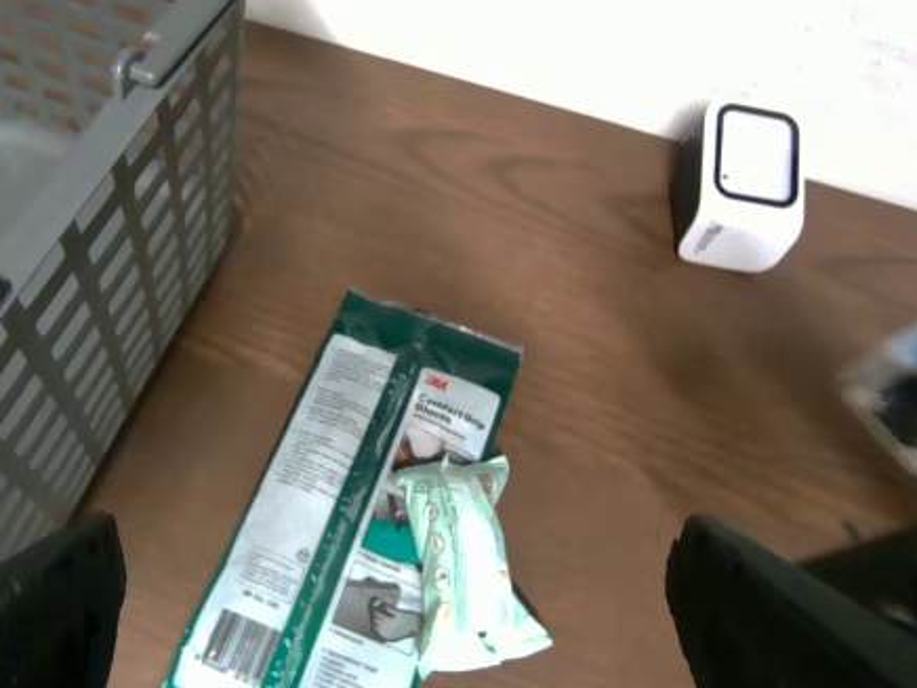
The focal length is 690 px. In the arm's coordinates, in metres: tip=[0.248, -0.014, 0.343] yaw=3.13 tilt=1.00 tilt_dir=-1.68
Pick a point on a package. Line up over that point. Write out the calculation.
Package: pixel (310, 617)
Spot straight below the gripper: (296, 676)
Gap right in the picture: about 0.006 m
Gap up in the picture: about 0.030 m
Picture right, in the arm's axes = (cos(yaw), sin(yaw)) = (cos(3.13), sin(3.13)) = (-1.000, 0.012)
Picture up, in the arm's axes = (-sin(yaw), cos(yaw)) = (-0.012, -1.000)
Move = gap right * picture right + gap up * picture up = 0.006 * (-1.000, 0.012) + 0.030 * (-0.012, -1.000) = (-0.006, -0.030) m
Target = tip + move = (0.248, -0.014) + (-0.006, -0.030) = (0.242, -0.044) m
Distance to move = sqrt((-0.006)^2 + (-0.030)^2) = 0.031 m
Already lined up (within 0.02 m)? 0.031 >= 0.02, so no
